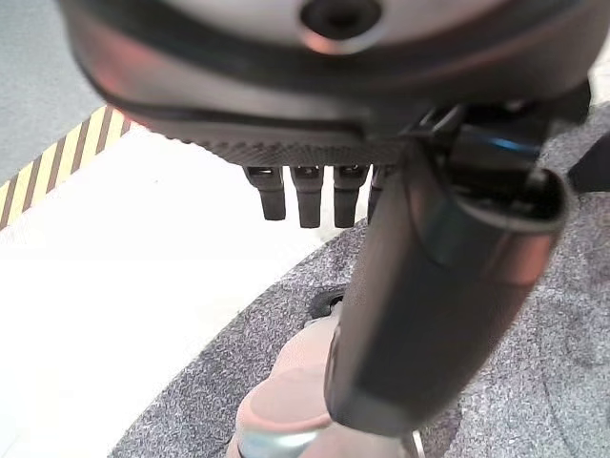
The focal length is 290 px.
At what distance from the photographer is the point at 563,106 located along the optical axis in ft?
0.159

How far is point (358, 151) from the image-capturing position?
71mm

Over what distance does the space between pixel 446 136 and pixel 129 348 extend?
1.930 feet

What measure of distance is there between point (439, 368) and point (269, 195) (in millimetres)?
115

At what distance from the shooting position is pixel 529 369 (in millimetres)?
447

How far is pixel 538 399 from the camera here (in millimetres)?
443

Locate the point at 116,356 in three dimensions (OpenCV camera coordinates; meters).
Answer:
(-0.342, 0.196, 0.485)

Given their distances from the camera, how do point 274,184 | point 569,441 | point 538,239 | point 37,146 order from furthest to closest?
point 37,146, point 569,441, point 274,184, point 538,239

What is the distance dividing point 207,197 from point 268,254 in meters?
0.150

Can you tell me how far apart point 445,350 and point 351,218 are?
5.36 inches

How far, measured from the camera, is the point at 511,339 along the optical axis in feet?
1.481

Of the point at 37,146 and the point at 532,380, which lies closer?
the point at 532,380

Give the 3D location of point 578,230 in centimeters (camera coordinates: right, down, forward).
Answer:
(41.7, -1.6, 46.5)

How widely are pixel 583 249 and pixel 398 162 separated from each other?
572mm

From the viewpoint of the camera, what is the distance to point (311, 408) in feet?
0.561

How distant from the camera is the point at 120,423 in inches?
18.53

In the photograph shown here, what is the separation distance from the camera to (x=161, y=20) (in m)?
0.043

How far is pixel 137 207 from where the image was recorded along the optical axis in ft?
1.683

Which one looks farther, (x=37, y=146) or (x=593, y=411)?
(x=37, y=146)

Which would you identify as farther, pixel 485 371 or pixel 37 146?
pixel 37 146

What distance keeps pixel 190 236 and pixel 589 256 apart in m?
0.660

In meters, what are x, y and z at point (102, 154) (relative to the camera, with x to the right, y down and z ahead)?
(-0.401, -0.159, 0.531)

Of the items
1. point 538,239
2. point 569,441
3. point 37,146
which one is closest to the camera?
point 538,239
